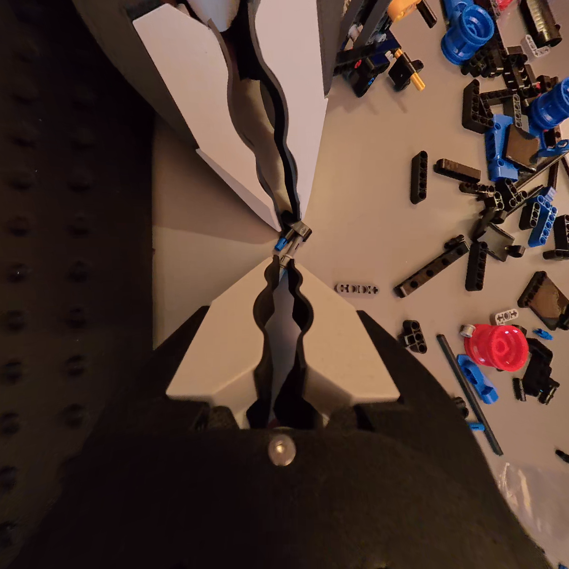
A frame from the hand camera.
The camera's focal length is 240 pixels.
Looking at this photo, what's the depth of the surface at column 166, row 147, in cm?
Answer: Roughly 15 centimeters from the viewpoint.
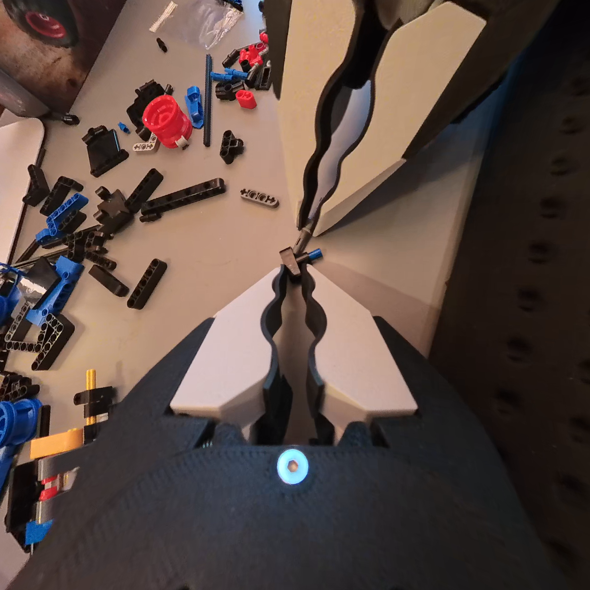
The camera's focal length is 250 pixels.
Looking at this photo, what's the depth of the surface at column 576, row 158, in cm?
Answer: Roughly 11 centimeters from the viewpoint.
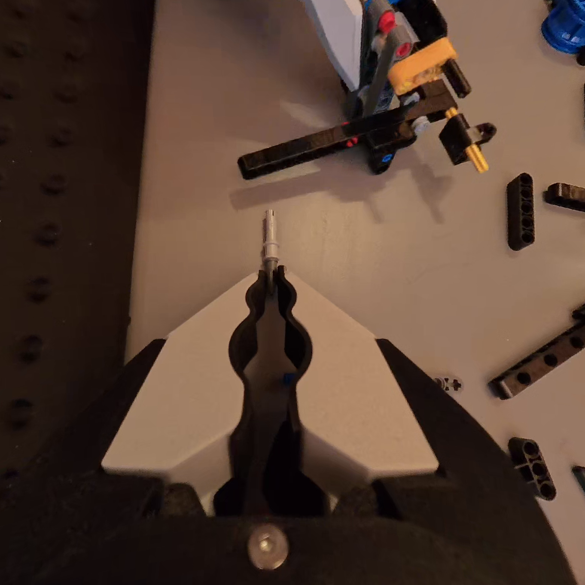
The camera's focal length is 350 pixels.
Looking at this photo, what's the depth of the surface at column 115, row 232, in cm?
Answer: Roughly 14 centimeters from the viewpoint.
